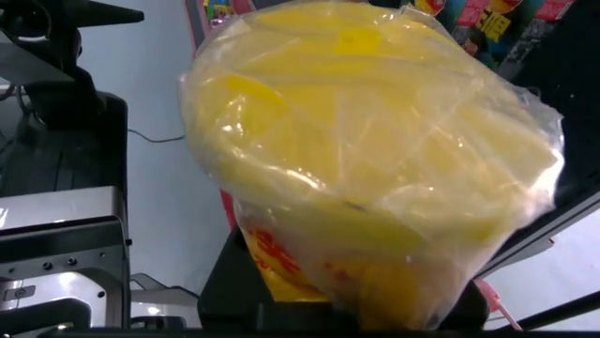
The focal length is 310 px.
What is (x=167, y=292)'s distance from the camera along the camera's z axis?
84.4 cm

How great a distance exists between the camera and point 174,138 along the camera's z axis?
140.6 cm

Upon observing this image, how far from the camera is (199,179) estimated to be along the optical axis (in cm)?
130.1

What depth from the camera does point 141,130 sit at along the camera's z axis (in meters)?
1.417

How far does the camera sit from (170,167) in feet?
4.327

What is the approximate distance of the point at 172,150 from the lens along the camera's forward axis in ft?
4.513

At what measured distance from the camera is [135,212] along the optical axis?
1.185m

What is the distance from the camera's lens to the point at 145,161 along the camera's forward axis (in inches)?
52.41
